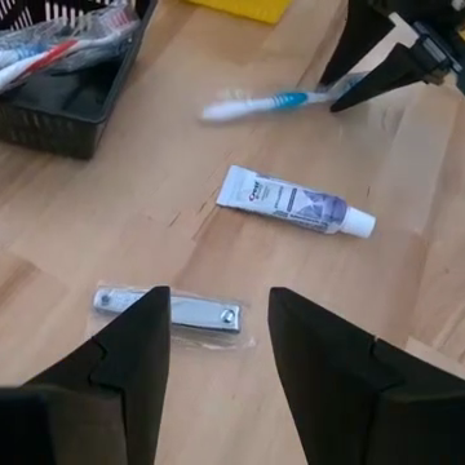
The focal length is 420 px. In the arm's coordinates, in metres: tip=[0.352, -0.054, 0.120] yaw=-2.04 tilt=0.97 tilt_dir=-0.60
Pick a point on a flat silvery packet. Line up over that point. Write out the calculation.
Flat silvery packet: at (199, 314)
Going straight down, the gripper lands at: (159, 412)
Error right in the picture: about 0.018 m
Error up in the picture: about 0.046 m
Picture right, in the arm's axes = (cos(yaw), sin(yaw)) = (cos(-2.04), sin(-2.04)) = (-0.452, -0.892)
Picture up, in the arm's axes = (-sin(yaw), cos(yaw)) = (0.892, -0.452)
Move = error right * picture right + error up * picture up = 0.018 * (-0.452, -0.892) + 0.046 * (0.892, -0.452) = (0.033, -0.037) m
New position = tip + move = (0.352, -0.054) + (0.033, -0.037) = (0.385, -0.091) m
Length of the move = sqrt(0.033^2 + (-0.037)^2) = 0.050 m
Lined up already (within 0.02 m)? 0.050 >= 0.02, so no
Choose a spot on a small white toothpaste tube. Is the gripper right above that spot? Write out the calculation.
Small white toothpaste tube: at (296, 204)
Going straight down, the gripper lands at: (159, 412)
Error right in the picture: about 0.082 m
Error up in the picture: about 0.124 m
Picture right, in the arm's axes = (cos(yaw), sin(yaw)) = (cos(-2.04), sin(-2.04)) = (-0.452, -0.892)
Picture up, in the arm's axes = (-sin(yaw), cos(yaw)) = (0.892, -0.452)
Move = error right * picture right + error up * picture up = 0.082 * (-0.452, -0.892) + 0.124 * (0.892, -0.452) = (0.074, -0.129) m
New position = tip + move = (0.352, -0.054) + (0.074, -0.129) = (0.426, -0.183) m
Length of the move = sqrt(0.074^2 + (-0.129)^2) = 0.149 m
Lined up (within 0.02 m)? 0.149 >= 0.02, so no
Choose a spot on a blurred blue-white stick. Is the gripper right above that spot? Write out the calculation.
Blurred blue-white stick: at (277, 100)
Going straight down, the gripper lands at: (159, 412)
Error right in the picture: about 0.085 m
Error up in the picture: about 0.236 m
Picture right, in the arm's axes = (cos(yaw), sin(yaw)) = (cos(-2.04), sin(-2.04)) = (-0.452, -0.892)
Picture up, in the arm's axes = (-sin(yaw), cos(yaw)) = (0.892, -0.452)
Move = error right * picture right + error up * picture up = 0.085 * (-0.452, -0.892) + 0.236 * (0.892, -0.452) = (0.172, -0.182) m
New position = tip + move = (0.352, -0.054) + (0.172, -0.182) = (0.524, -0.236) m
Length of the move = sqrt(0.172^2 + (-0.182)^2) = 0.250 m
Lined up (within 0.02 m)? 0.250 >= 0.02, so no
